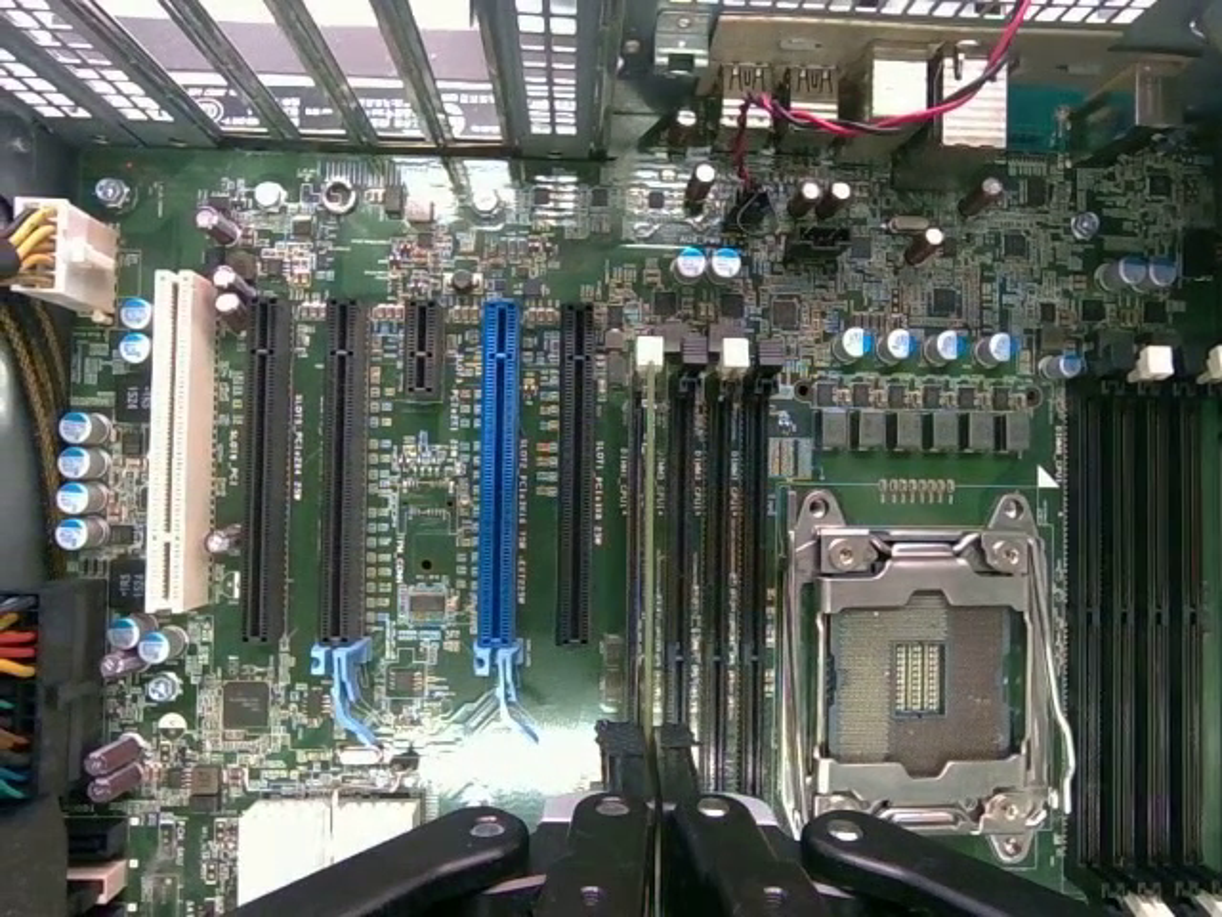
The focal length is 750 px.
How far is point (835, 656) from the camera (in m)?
0.207
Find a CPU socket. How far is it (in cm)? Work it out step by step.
Position in the image: (921, 671)
Edges: (782, 671), (1058, 679)
Span in pixels = sqrt((1058 - 782)**2 + (679 - 671)**2) = 276 px
True span ~ 7.9 cm
Distance = focal length * true span / span in pixels = 750 * 7.9 / 276 = 21.5 cm
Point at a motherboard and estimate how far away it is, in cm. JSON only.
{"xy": [442, 765], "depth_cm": 20.4}
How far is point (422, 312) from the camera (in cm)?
20.0
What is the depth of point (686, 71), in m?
0.191
